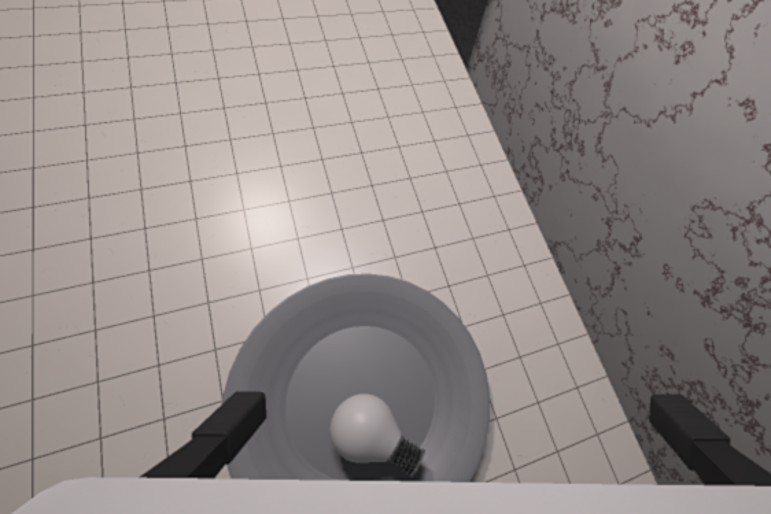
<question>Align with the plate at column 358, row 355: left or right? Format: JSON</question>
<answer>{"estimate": "left"}</answer>
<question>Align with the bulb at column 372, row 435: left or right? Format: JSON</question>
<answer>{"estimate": "left"}</answer>
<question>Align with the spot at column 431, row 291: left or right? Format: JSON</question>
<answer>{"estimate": "left"}</answer>
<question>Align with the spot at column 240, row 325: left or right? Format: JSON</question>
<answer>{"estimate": "left"}</answer>
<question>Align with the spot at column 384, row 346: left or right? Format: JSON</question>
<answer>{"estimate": "left"}</answer>
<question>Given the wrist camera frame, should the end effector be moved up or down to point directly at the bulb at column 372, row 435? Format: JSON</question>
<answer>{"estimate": "down"}</answer>
